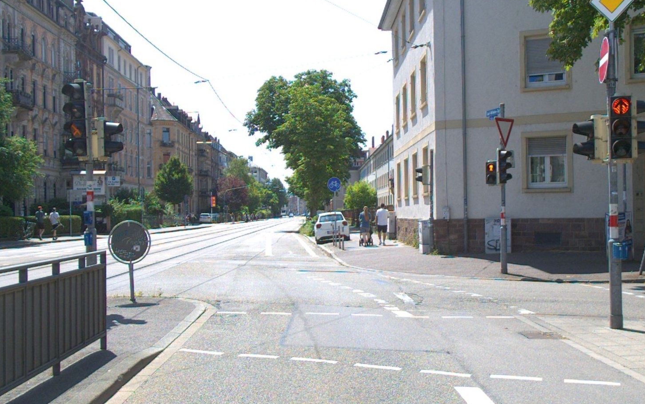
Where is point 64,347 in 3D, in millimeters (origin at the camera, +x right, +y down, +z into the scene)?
(-2289, 1228, 6329)

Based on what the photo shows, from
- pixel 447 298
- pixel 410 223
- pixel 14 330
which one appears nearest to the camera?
pixel 14 330

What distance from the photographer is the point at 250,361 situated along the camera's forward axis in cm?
754

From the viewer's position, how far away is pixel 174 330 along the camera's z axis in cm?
911

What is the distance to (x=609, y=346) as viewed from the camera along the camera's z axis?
27.7 feet

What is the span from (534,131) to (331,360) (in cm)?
1651

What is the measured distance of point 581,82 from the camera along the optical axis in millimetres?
21743

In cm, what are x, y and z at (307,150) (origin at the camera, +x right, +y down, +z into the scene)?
(-108, -359, 5224)

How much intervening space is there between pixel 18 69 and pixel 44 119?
637 centimetres

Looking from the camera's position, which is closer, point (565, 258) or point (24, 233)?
point (565, 258)

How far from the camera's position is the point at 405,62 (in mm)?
30650

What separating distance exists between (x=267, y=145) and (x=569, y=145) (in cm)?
4587

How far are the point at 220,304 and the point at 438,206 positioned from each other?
504 inches

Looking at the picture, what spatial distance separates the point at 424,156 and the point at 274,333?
17.6 metres

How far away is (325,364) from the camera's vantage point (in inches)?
288

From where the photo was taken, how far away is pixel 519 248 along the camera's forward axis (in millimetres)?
22506

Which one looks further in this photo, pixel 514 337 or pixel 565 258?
pixel 565 258

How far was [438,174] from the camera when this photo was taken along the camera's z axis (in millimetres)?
23321

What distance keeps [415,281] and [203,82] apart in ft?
37.9

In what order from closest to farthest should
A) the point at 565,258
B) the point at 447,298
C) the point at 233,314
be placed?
1. the point at 233,314
2. the point at 447,298
3. the point at 565,258

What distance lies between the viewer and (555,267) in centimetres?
1857

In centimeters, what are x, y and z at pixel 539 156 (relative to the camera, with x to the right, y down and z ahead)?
(678, -136, 2244)

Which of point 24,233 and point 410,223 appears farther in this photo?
point 24,233
